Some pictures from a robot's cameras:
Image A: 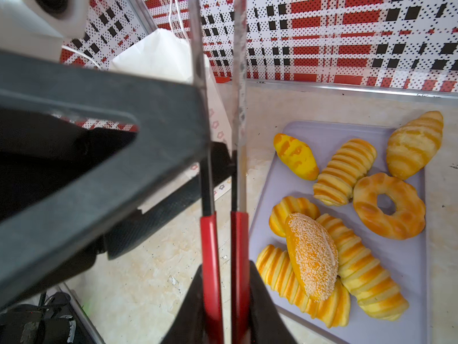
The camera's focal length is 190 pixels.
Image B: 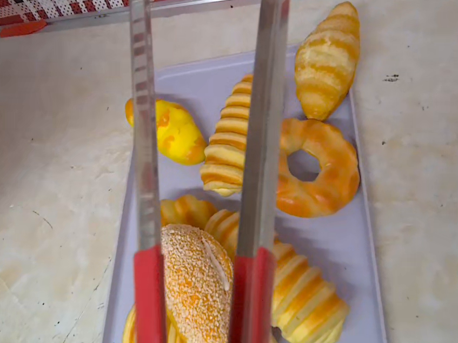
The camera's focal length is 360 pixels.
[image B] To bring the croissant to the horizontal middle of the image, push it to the left.
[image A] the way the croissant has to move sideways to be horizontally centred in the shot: left.
